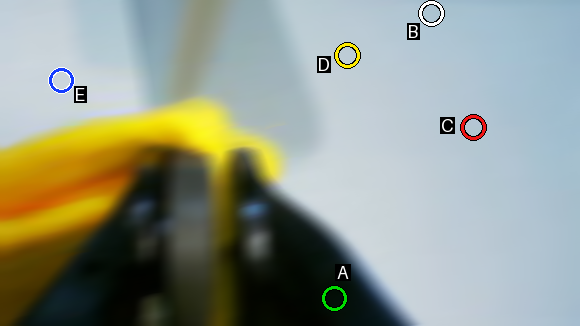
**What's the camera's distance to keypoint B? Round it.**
Keypoint B sits 71 cm from the camera.

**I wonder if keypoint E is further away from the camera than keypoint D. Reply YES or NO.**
NO

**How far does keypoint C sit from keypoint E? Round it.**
A string stretched from keypoint E to keypoint C would measure 42 cm.

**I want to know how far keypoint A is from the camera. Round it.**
As far as I can tell, keypoint A is 8 cm from the camera.

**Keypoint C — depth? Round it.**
Keypoint C is at a depth of 61 cm.

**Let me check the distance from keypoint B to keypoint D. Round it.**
The Euclidean distance from keypoint B to keypoint D measures 16 cm.

